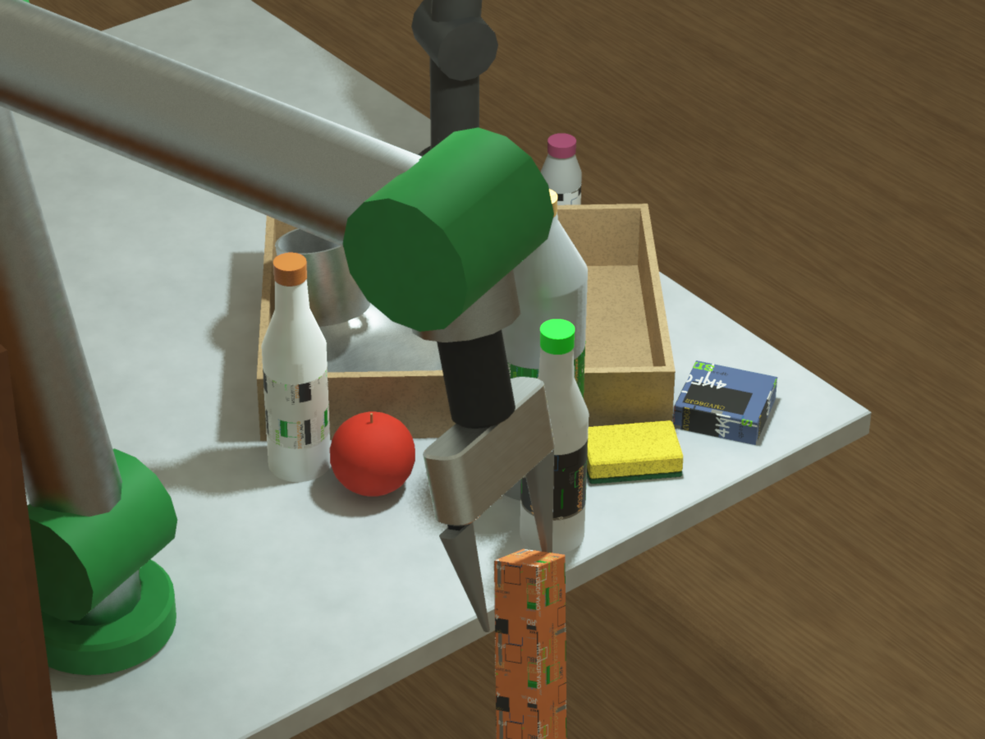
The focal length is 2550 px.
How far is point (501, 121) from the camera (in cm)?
430.9
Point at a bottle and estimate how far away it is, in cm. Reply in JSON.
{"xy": [295, 379], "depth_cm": 235.3}
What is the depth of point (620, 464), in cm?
241.3
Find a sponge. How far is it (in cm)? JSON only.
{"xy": [634, 452], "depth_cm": 242.2}
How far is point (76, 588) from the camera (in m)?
2.145
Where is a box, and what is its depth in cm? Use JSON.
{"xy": [725, 402], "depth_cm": 248.2}
